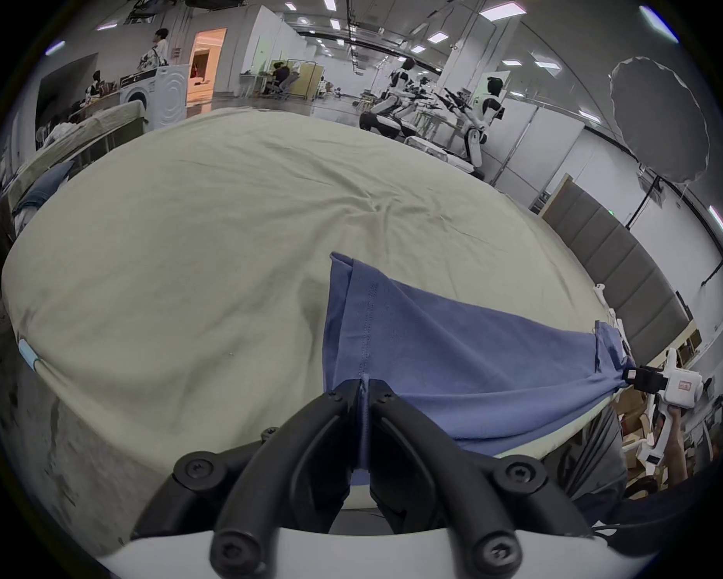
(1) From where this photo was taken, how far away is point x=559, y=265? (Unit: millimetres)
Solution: It's 537 millimetres away.
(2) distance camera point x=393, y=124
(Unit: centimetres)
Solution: Estimated at 302.0 centimetres.
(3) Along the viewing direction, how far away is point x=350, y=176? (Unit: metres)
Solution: Roughly 0.363 metres.
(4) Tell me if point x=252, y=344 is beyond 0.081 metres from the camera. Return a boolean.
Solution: True
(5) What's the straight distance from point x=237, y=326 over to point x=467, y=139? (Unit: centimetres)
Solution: Approximately 299.2 centimetres.
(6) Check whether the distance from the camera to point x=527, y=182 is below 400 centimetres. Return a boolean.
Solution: True
